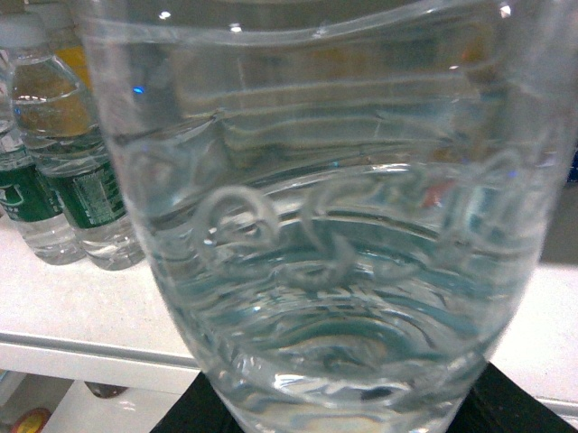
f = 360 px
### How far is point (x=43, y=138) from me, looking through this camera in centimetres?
27.0

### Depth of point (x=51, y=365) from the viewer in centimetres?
30.7

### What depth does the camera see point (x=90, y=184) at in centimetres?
29.6

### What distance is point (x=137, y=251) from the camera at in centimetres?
36.2

